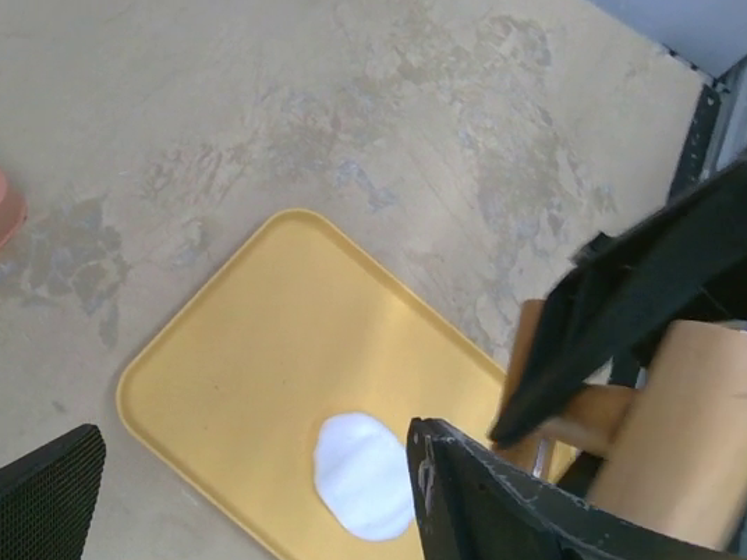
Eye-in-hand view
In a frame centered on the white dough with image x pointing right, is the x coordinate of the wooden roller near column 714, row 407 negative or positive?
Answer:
Positive.
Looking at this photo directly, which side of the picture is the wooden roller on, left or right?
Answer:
Right.
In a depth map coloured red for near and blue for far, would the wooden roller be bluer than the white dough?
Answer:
No.
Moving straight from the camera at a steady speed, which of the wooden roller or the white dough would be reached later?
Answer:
The white dough.
